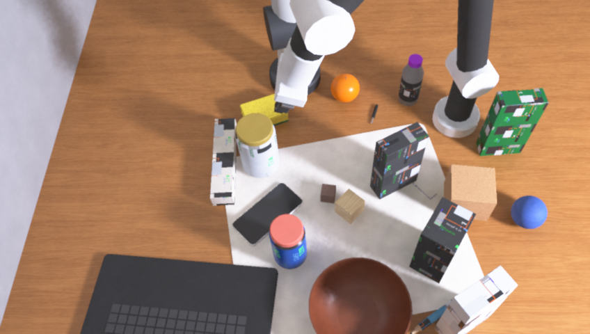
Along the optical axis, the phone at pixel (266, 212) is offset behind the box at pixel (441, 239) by 21.0 cm.
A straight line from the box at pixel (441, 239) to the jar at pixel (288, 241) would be 26.7 cm long.
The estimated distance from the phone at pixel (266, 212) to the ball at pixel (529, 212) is 52.2 cm.
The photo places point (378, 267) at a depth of 100.8 cm.
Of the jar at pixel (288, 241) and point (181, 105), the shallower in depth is the jar at pixel (288, 241).
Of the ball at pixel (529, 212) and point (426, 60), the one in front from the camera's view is the ball at pixel (529, 212).
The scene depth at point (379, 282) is 101.8 cm.
